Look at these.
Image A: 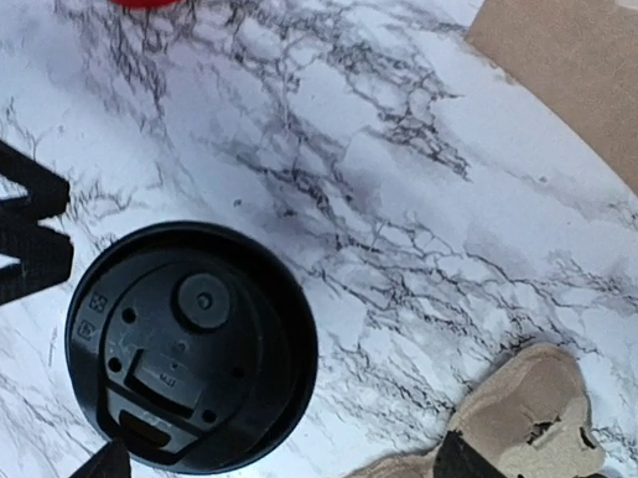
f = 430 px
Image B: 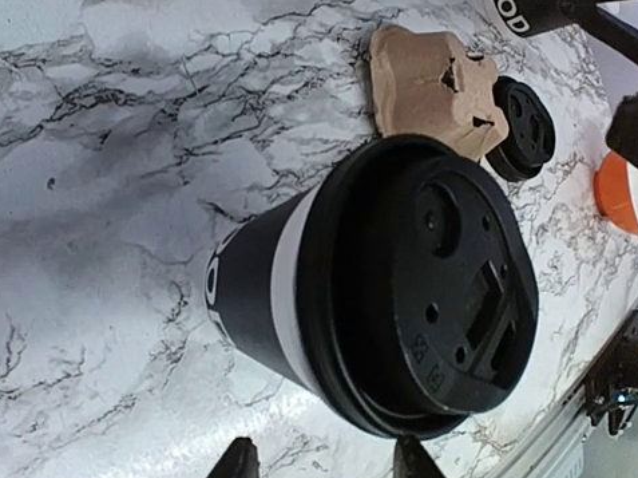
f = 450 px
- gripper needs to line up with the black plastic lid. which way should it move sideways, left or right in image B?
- Right
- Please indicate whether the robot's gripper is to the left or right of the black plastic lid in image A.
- Right
